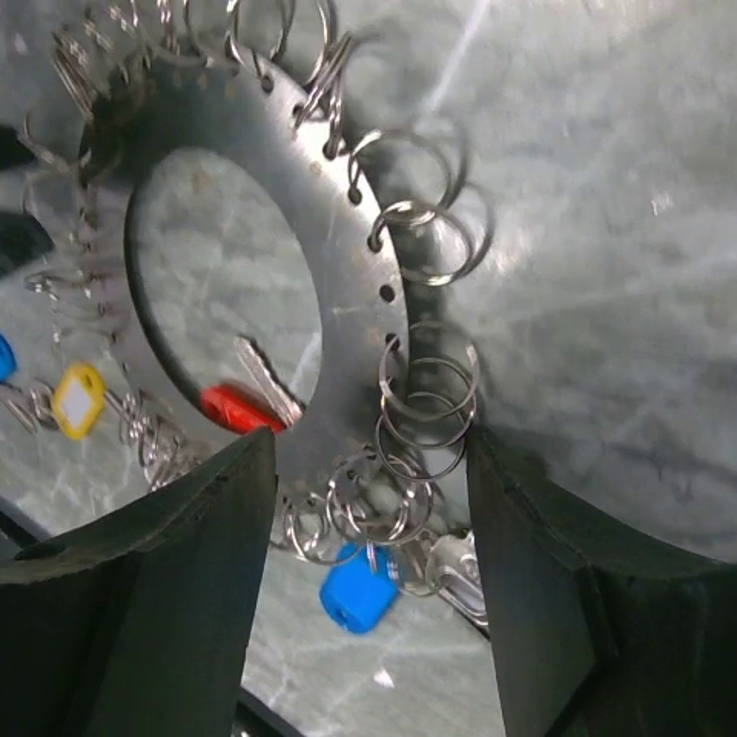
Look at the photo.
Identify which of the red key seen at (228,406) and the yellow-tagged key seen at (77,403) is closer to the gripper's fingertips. red key
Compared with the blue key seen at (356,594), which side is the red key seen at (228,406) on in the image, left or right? left
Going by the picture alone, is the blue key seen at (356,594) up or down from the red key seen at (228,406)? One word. down
